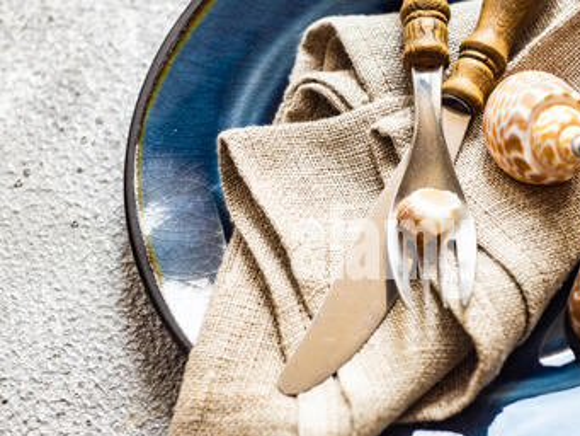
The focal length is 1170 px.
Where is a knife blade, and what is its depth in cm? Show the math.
Location: (347, 305)
Edge pixels: (305, 390), (407, 150)
Apparent size = sqrt((407 - 305)^2 + (390 - 150)^2) = 261 px
True size ≈ 8.5 cm
Depth = focal length * true size / apparent size = 1170 * 8.5 / 261 = 38.1 cm
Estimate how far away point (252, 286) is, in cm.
39.9
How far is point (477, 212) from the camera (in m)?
0.396
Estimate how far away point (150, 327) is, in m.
0.437
